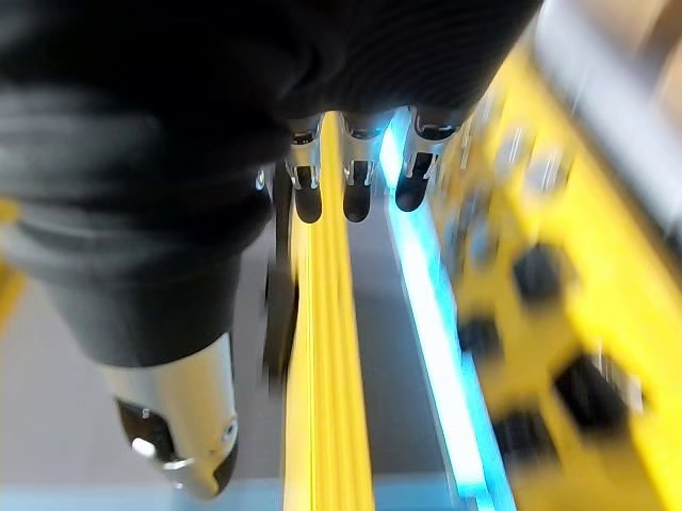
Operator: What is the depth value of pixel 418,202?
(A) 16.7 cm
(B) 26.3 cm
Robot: A
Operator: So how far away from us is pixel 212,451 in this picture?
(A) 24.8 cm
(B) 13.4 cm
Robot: B
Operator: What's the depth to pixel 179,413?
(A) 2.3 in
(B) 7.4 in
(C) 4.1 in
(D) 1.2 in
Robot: C
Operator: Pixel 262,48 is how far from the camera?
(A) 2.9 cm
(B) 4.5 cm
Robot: B
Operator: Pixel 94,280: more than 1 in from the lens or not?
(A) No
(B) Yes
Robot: B
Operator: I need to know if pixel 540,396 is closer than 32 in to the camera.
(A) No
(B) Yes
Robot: B
